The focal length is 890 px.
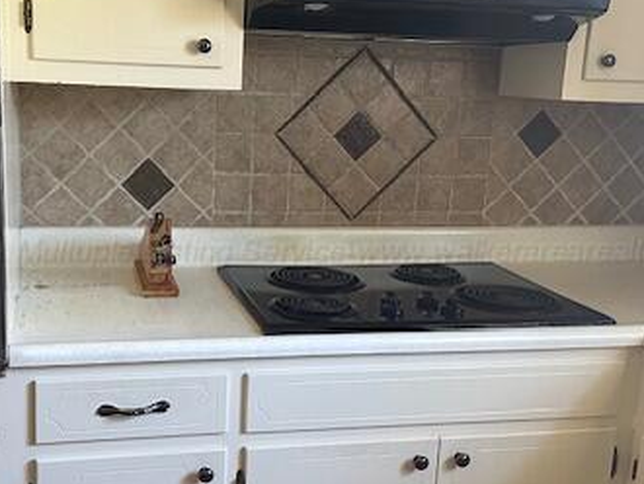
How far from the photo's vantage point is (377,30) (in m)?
2.15

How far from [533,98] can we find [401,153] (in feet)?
1.21

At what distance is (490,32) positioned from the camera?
7.04 feet

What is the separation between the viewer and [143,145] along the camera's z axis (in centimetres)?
218

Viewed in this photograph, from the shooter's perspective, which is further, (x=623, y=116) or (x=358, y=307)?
(x=623, y=116)

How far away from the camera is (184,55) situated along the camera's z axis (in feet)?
6.17

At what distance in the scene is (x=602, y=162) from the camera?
2.55 metres

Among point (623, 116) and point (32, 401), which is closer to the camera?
point (32, 401)

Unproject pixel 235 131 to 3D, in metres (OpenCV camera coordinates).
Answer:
(-0.22, -0.28, 2.24)

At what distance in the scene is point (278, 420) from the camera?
5.89 feet

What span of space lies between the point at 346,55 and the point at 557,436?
1.05 m

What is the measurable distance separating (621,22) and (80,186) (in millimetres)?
1343

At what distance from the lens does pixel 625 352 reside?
2.00 m

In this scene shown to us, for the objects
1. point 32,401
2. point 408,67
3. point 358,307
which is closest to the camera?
point 32,401

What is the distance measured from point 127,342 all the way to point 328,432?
0.46 metres

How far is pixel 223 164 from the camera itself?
7.38ft

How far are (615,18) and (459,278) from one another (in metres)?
0.71

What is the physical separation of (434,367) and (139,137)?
907mm

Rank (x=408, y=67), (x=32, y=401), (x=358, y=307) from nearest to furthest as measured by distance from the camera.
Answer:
(x=32, y=401) → (x=358, y=307) → (x=408, y=67)

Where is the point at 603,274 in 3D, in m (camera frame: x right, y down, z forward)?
(0.75, 0.09, 2.46)

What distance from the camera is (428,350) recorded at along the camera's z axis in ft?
6.08

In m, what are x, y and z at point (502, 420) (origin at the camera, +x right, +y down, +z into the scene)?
(0.38, 0.38, 1.95)
